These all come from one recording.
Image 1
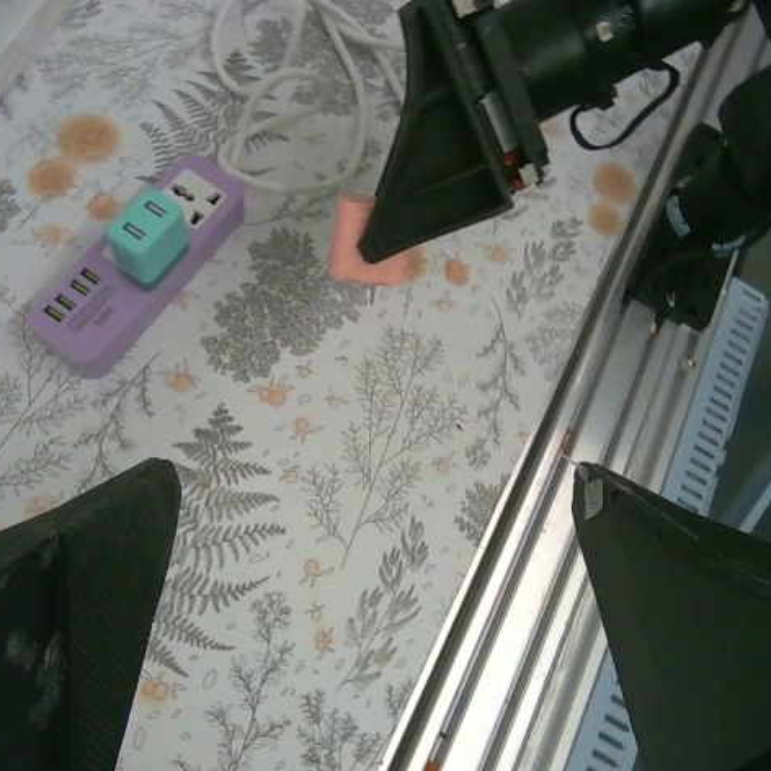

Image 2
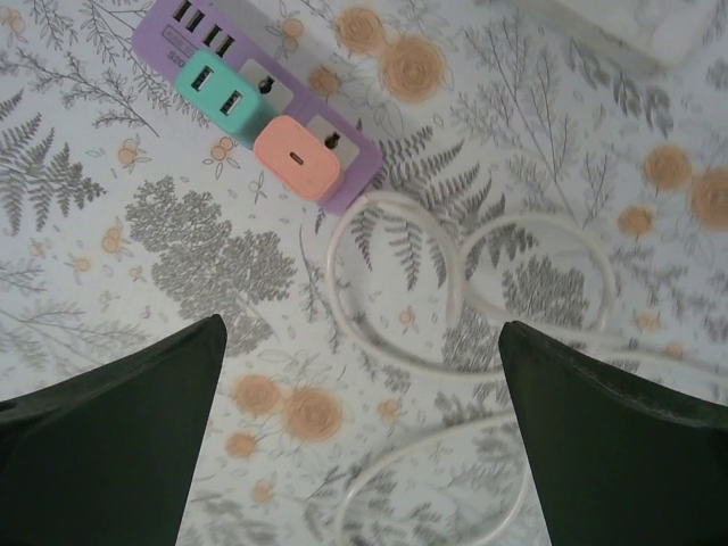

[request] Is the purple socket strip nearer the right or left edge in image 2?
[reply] left
